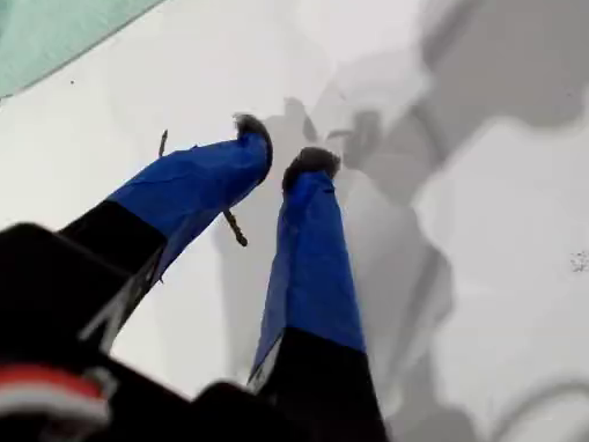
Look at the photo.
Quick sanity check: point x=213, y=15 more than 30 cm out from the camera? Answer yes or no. No
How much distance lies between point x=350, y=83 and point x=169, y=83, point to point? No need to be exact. The distance of point x=350, y=83 from point x=169, y=83 is about 7 cm.
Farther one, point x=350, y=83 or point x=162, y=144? As for point x=350, y=83 and point x=162, y=144, the farther away is point x=162, y=144.
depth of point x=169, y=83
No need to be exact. The distance from the camera to point x=169, y=83 is 21 cm.
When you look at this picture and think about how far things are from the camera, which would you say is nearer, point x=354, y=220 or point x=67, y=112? From the camera's viewpoint, the closer of point x=354, y=220 and point x=67, y=112 is point x=354, y=220.
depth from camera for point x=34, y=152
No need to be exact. The image puts point x=34, y=152 at a depth of 25 cm.
